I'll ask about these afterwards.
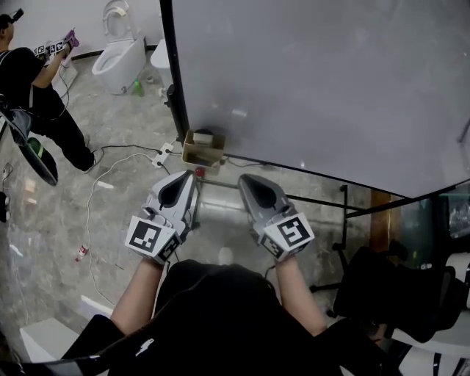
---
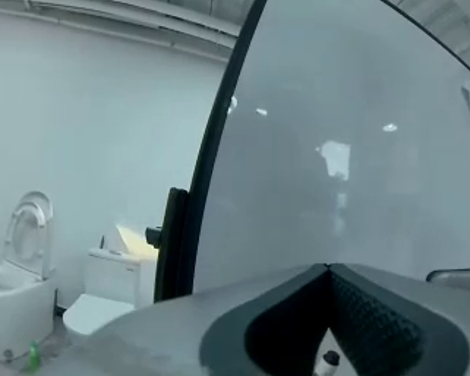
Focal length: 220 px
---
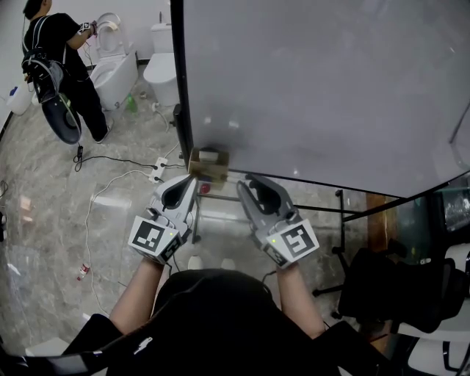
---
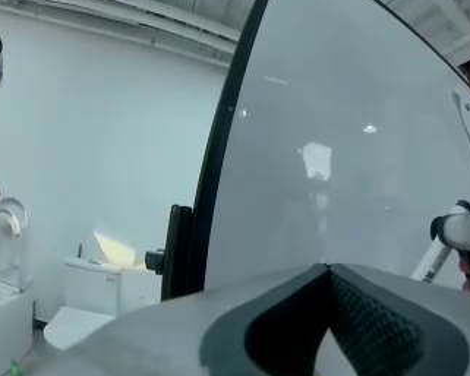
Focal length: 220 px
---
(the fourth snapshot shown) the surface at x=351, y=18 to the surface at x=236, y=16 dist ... 75 in
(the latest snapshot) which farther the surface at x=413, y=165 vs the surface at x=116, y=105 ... the surface at x=116, y=105
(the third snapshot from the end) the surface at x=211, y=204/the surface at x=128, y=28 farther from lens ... the surface at x=128, y=28
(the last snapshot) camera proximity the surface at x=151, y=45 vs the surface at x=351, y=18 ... the surface at x=351, y=18
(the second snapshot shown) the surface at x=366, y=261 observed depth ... 12 in
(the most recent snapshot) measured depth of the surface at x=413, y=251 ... 12 in
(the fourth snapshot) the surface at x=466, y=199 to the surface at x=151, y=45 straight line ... 101 in
